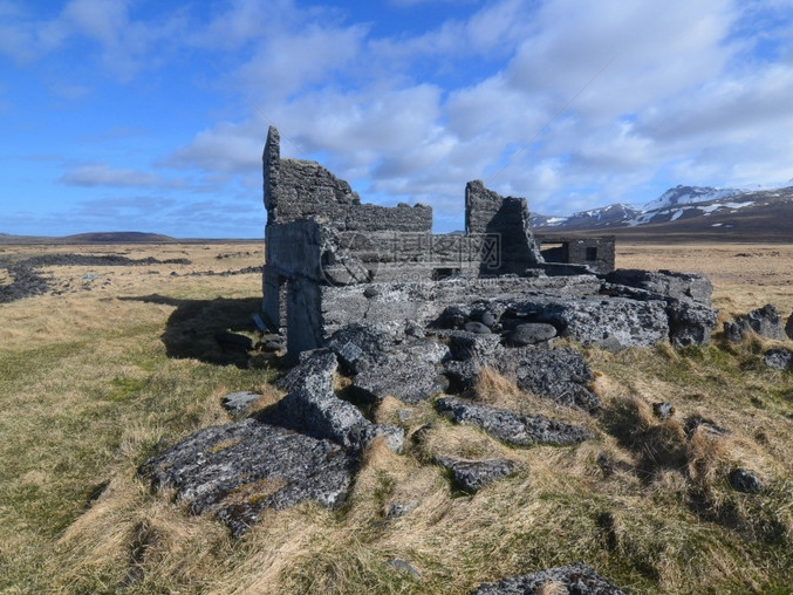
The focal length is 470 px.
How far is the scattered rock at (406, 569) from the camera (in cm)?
361.7
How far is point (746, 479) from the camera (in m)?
4.477
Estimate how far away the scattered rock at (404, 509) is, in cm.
428.9
